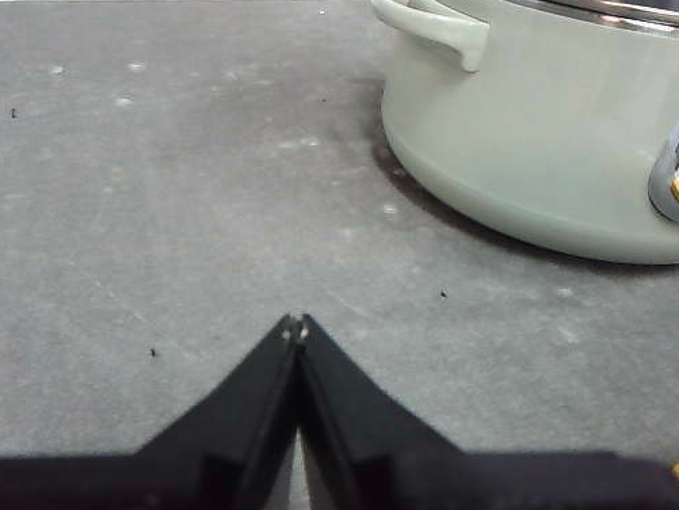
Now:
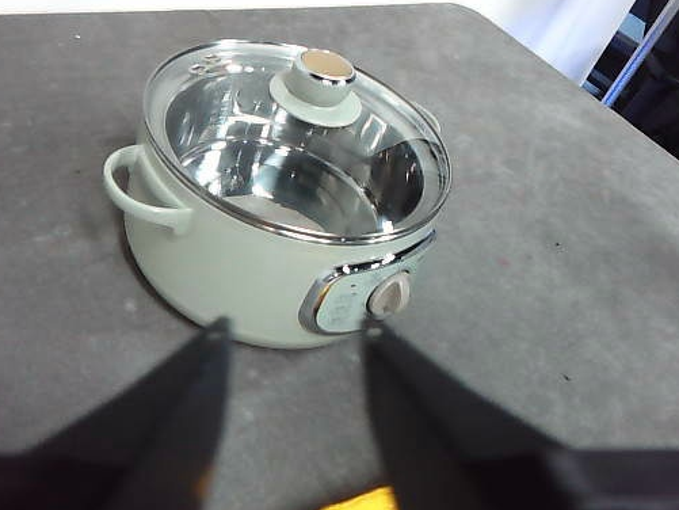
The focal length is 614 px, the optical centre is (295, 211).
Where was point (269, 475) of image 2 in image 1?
[618, 411]
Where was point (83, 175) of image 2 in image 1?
[329, 103]
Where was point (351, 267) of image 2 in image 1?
out of view
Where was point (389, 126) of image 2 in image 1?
out of view
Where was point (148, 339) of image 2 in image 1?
[415, 241]
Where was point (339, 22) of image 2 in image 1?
hidden
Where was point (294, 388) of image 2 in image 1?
[634, 315]
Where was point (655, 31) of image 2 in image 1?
out of view
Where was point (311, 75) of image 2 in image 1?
out of view
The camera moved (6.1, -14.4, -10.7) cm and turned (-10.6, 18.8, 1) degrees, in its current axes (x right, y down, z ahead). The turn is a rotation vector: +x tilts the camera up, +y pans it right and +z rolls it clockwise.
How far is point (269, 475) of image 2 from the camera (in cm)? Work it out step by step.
In image 1: (618, 411)
Lens distortion: small
Corrected for the turn = (618, 411) rotated by (10.6, -18.8, -1) degrees = (386, 273)
Parallax in y = 273 - 475 = -202 px
Pixels from centre = 273 - 211 = 62 px
Depth = (focal length * move down - pixels from centre * move ahead) / parallax = (614 * (-14.4) - 62 * (-10.7)) / (-202) = (-8841.6 - (-663.4)) / (-202) = -8178.2 / (-202) = 40.5 cm
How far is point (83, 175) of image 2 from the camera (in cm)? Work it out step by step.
In image 1: (329, 103)
Lens distortion: small
Corrected for the turn = (329, 103) rotated by (10.6, -18.8, -1) degrees = (116, -26)
Parallax in y = -26 - 175 = -201 px
Pixels from centre = -26 - 211 = -237 px
Depth = (focal length * move down - pixels from centre * move ahead) / parallax = (614 * (-14.4) - (-237) * (-10.7)) / (-201) = (-8841.6 - 2535.9) / (-201) = -11377.5 / (-201) = 56.6 cm
